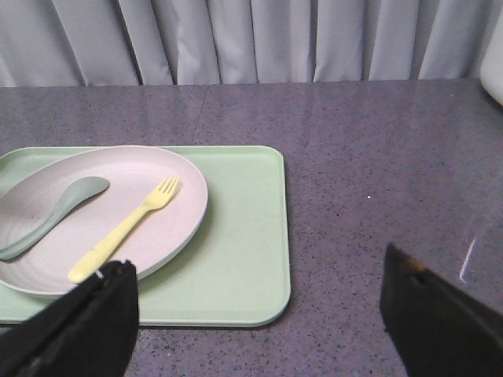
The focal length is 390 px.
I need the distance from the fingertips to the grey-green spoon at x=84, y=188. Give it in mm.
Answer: 382 mm
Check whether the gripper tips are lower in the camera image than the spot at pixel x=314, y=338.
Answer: no
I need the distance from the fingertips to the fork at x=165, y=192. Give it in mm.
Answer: 349 mm
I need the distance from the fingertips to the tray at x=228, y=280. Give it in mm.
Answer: 248 mm
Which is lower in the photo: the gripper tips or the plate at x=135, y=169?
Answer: the gripper tips
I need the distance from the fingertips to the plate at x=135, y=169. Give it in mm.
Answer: 397 mm
